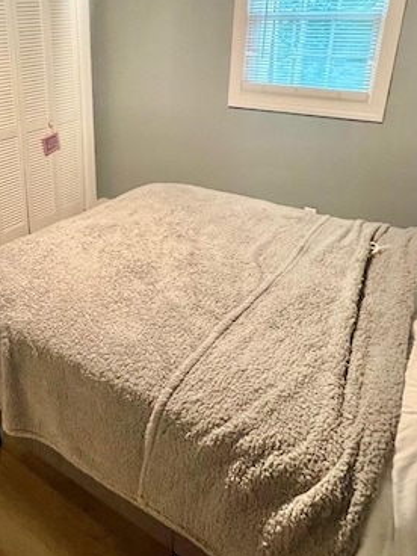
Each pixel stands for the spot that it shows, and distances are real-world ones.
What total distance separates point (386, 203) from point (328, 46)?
929mm

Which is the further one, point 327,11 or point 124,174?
point 124,174

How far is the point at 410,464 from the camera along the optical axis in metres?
1.08

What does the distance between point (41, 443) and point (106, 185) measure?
2670 mm

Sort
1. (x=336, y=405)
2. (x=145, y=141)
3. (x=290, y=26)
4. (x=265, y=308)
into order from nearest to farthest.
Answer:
(x=336, y=405), (x=265, y=308), (x=290, y=26), (x=145, y=141)

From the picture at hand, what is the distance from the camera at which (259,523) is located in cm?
115

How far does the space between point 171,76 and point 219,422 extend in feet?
8.81

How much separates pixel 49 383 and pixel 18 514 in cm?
58

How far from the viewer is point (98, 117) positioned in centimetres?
364

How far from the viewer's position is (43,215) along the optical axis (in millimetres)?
3476

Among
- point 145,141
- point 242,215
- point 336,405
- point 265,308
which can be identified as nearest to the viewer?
point 336,405

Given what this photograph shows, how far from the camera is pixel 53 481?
5.89 ft

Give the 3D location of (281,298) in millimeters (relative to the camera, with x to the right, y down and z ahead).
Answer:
(213, 55, 1684)

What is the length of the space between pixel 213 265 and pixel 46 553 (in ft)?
3.69

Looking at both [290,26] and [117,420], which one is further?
[290,26]

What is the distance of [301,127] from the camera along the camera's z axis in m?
2.98

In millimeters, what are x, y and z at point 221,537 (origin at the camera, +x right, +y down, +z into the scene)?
(9, 596, 1214)

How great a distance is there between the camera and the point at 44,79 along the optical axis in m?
3.13

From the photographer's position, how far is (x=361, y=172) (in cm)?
293

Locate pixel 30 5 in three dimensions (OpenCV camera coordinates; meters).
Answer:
(-1.16, -1.78, 2.87)

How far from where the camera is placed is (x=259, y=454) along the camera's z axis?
115 cm

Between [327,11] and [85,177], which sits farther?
[85,177]

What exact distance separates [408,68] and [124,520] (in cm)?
248
